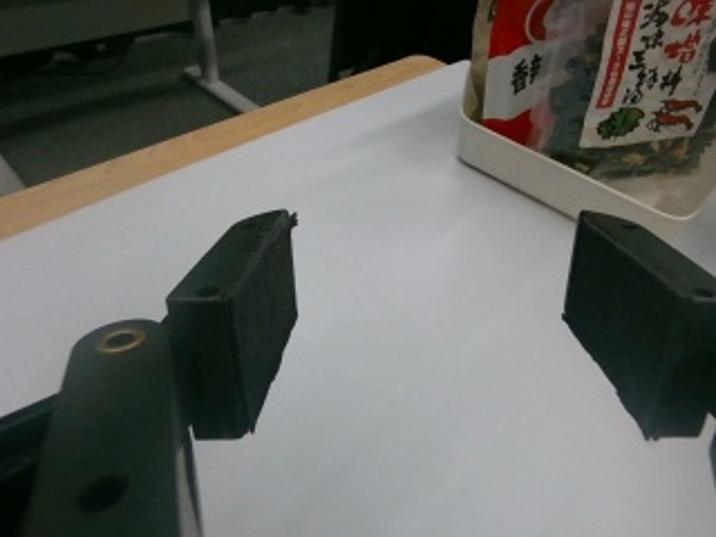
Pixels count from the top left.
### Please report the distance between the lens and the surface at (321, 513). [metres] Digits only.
0.242

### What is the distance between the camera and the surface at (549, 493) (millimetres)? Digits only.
255

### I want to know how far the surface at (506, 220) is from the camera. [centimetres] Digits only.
42.0

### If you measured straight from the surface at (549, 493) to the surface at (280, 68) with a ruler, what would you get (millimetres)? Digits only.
2118

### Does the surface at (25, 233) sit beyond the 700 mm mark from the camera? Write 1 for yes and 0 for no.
0

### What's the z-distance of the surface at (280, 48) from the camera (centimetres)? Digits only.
223.9

